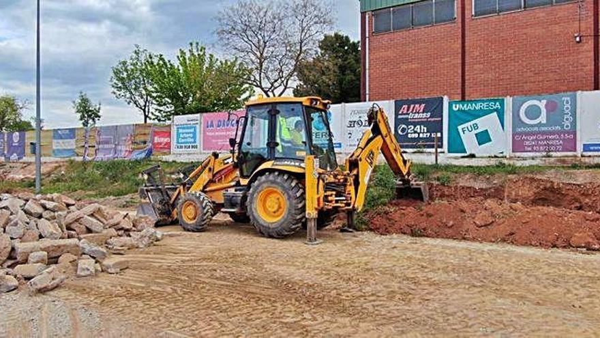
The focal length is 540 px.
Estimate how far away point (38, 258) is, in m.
7.82
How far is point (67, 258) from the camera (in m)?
8.12
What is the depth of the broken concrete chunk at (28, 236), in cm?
878.9
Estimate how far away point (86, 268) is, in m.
7.81
